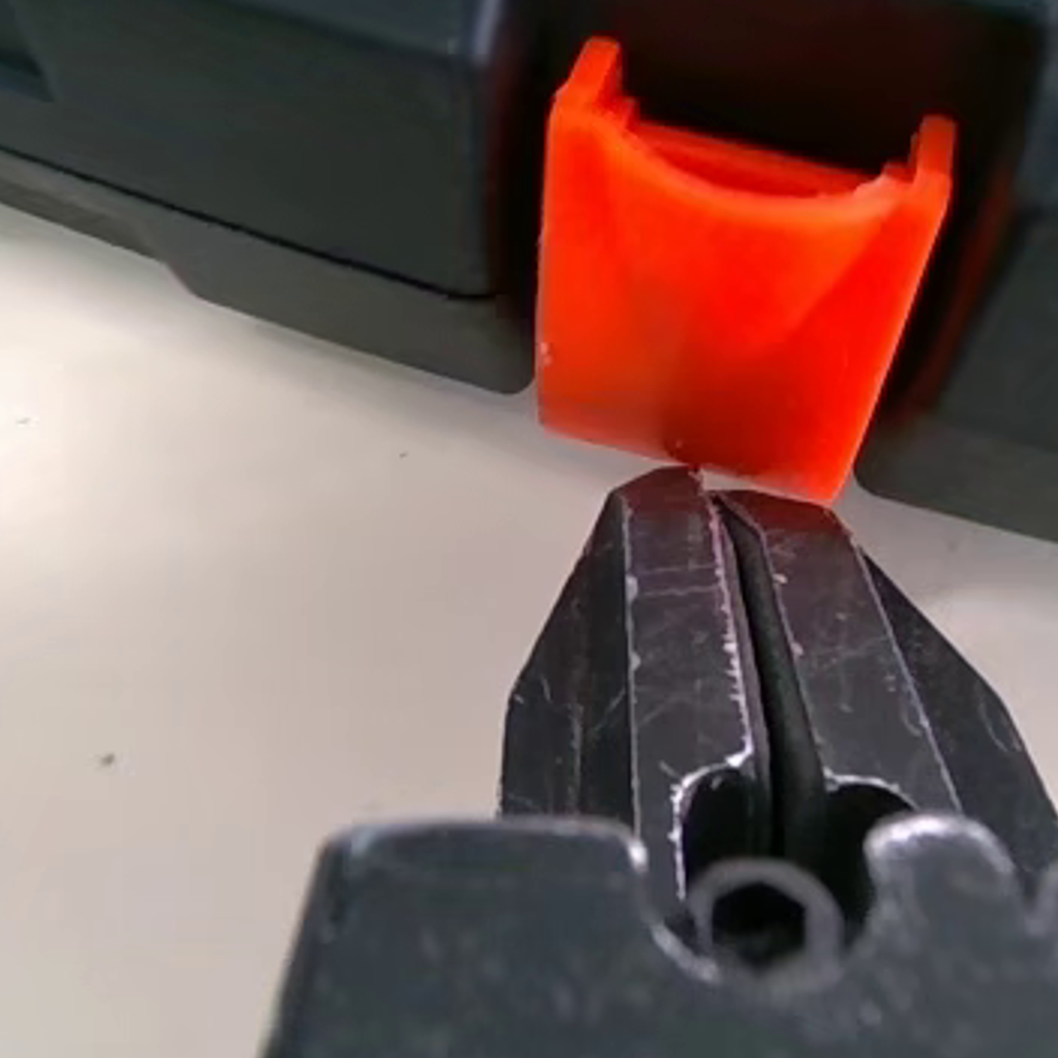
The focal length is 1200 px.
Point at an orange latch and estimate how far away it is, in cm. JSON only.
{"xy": [737, 278], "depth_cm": 7.0}
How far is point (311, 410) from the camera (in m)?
0.120
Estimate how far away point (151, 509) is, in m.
0.117
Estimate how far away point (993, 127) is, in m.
0.070
